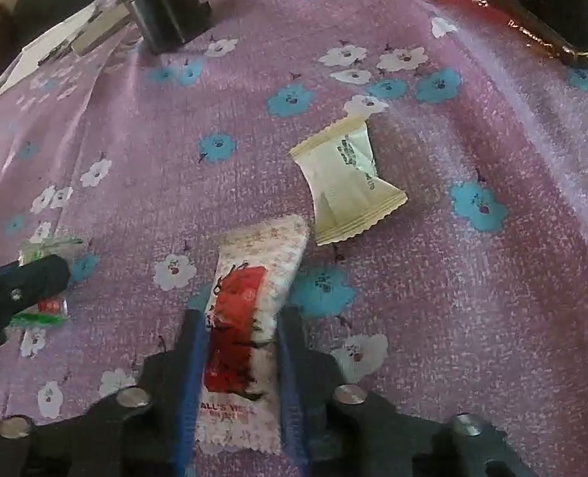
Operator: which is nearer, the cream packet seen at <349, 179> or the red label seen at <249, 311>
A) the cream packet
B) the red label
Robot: B
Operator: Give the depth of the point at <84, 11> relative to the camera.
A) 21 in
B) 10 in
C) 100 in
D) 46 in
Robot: A
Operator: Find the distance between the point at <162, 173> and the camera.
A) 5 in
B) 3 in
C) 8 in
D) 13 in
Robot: C
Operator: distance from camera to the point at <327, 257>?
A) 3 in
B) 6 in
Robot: B
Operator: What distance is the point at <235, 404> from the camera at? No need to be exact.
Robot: 4 in
